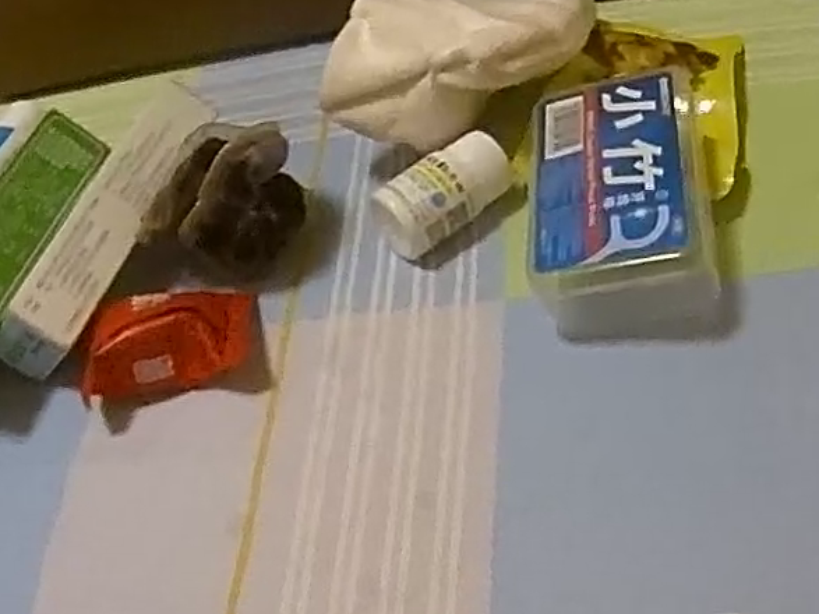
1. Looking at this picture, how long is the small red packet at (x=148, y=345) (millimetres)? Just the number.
57
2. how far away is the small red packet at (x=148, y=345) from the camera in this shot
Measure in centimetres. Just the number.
34.9
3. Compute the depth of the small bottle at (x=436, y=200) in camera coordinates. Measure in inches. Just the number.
13.9
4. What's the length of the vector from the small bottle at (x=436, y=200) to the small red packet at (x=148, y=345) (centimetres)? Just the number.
11.0
